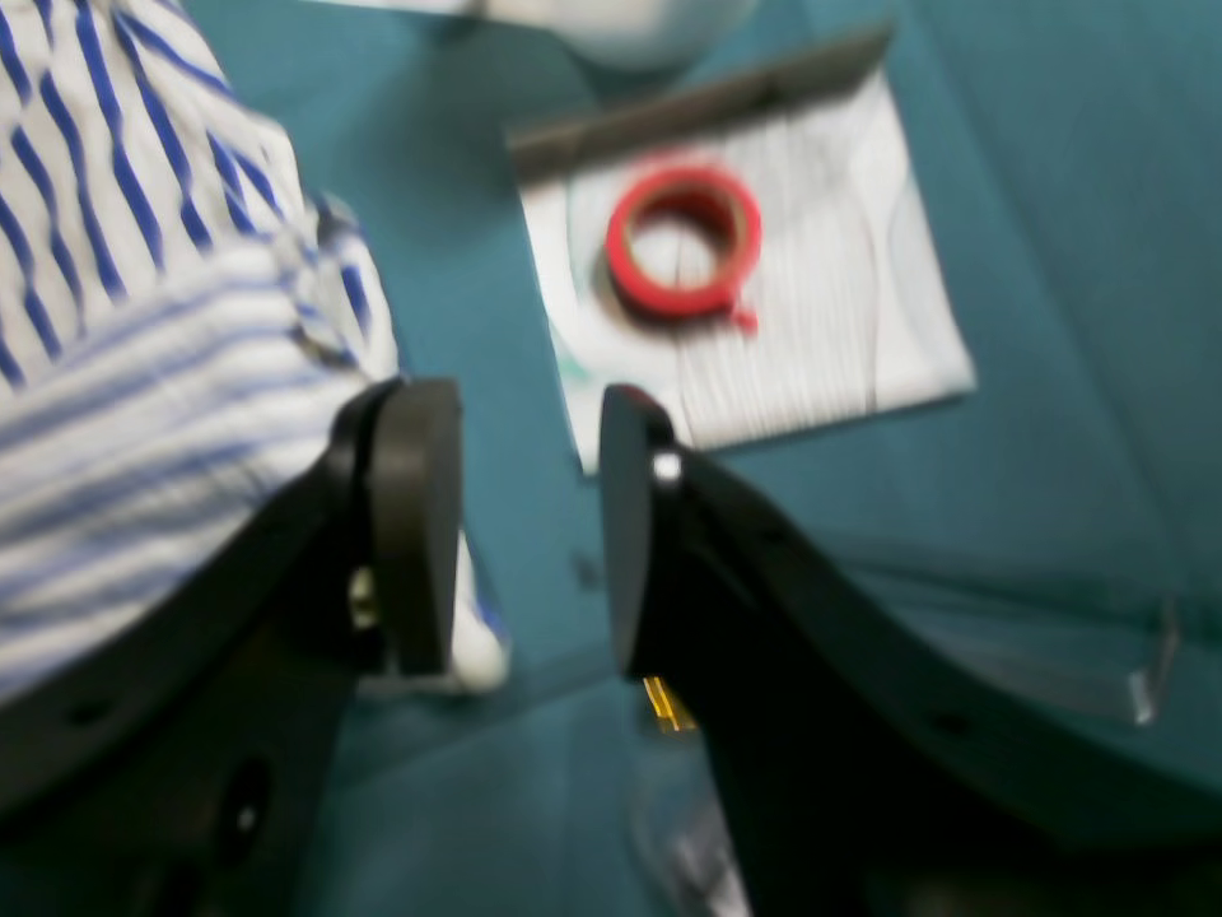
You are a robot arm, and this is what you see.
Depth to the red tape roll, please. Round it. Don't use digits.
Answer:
Twenty-two centimetres.
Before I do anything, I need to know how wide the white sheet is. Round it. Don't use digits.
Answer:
Twelve centimetres.
